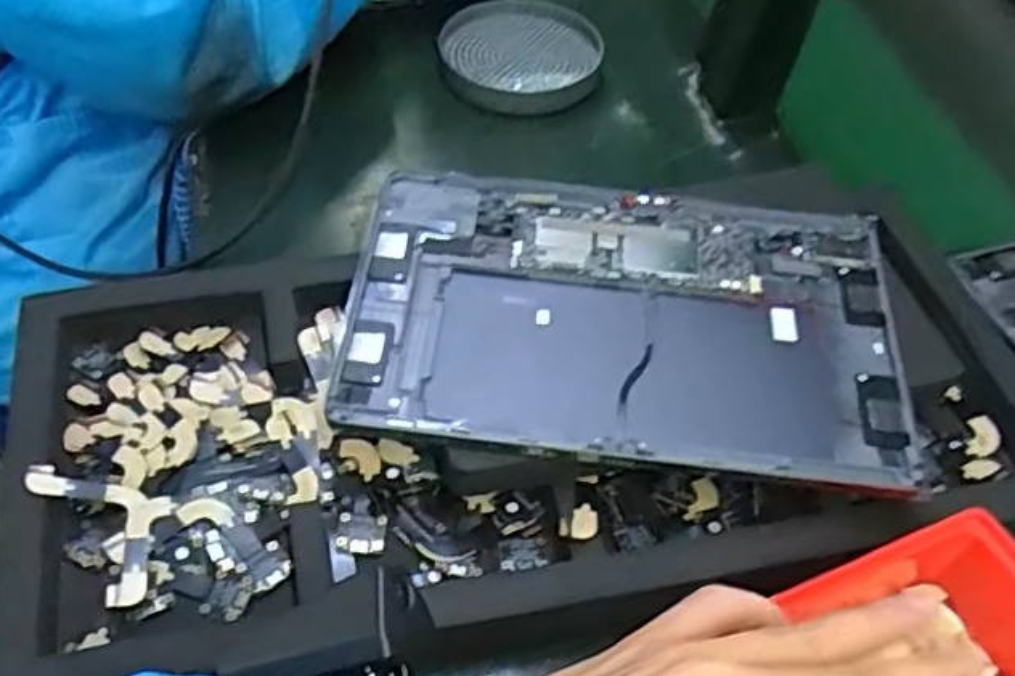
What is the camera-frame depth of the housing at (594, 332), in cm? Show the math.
Opposite edges: (346, 305), (905, 369)
Physical span parallel to the image plane ≈ 26.9 cm
Apparent span = √((905 − 346)² + (369 − 305)²) = 563 px
Focal length ≈ 900 px
Distance = focal length × physical span / apparent span = 900 × 26.9 / 563 = 43.0 cm
